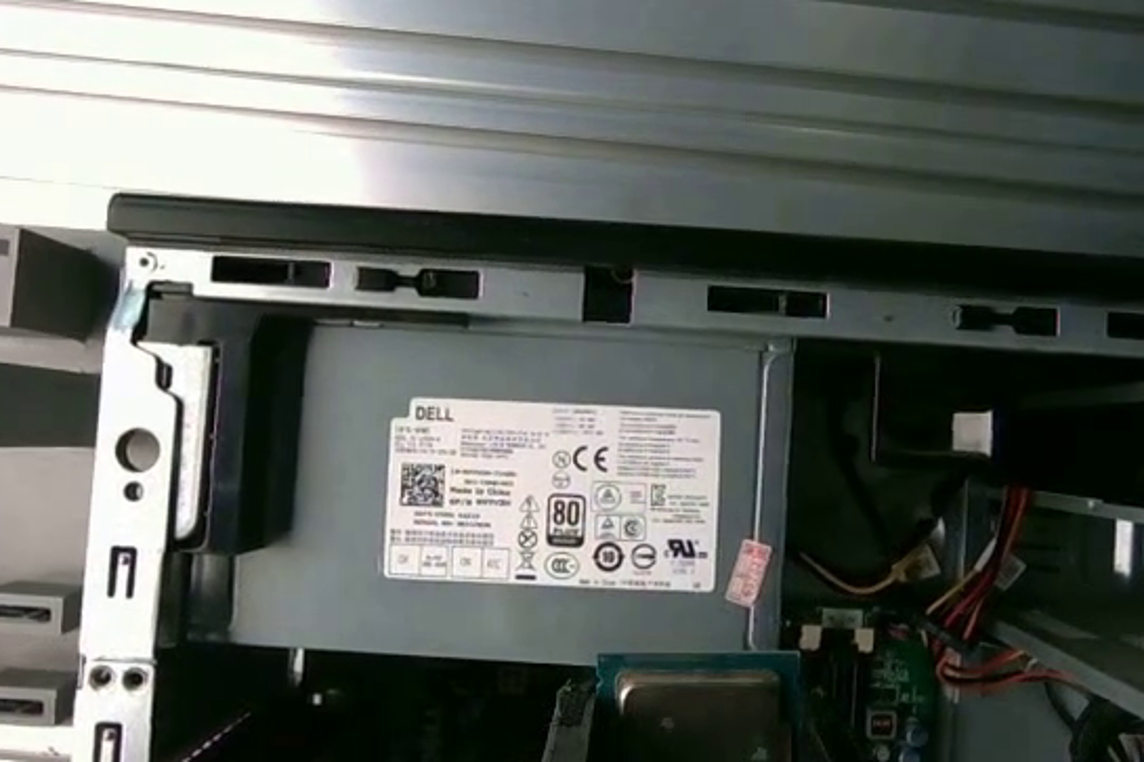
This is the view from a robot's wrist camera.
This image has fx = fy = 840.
Operator: Determine whether the grey power-supply box near 536,496 is wider than 39 mm. (yes/no)
Robot: yes
Operator: Compute the real length of the grey power-supply box near 536,496. In mm, please. A rough figure will do.
Robot: 113 mm
Operator: Depth estimate for the grey power-supply box near 536,496, please. In mm, please. A rough figure will do.
Robot: 195 mm
